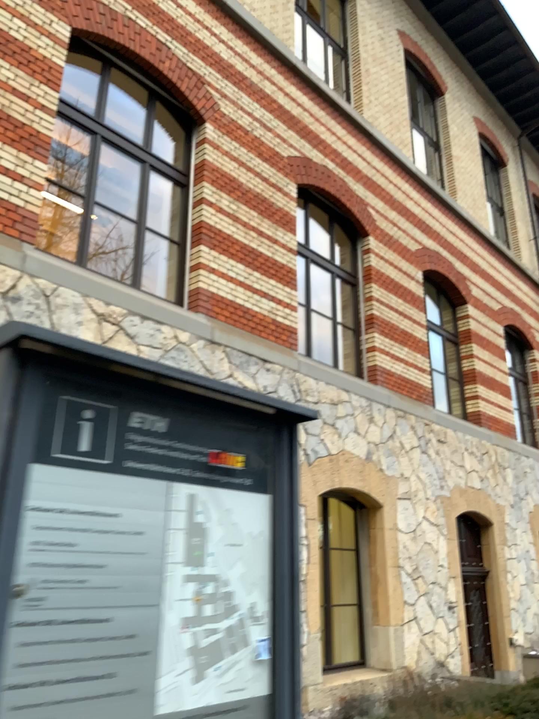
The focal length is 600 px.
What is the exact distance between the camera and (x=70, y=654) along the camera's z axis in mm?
1393

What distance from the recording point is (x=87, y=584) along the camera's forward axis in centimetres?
147

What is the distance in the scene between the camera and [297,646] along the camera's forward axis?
1.88m

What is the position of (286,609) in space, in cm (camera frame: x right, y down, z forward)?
(6, 81, 190)

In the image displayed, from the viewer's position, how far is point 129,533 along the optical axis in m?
1.59

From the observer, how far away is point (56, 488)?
4.81 ft

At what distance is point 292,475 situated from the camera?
207 cm

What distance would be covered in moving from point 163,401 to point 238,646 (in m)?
0.75

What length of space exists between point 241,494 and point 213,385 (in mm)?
378

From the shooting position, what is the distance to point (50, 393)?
4.93 feet

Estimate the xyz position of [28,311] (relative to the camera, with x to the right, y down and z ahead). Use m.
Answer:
(-1.82, -0.30, 4.56)

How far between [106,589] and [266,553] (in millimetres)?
598

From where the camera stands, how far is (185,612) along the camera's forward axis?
166cm

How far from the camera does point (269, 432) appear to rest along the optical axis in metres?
2.08

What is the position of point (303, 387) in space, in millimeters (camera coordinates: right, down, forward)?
(129, 133, 2236)
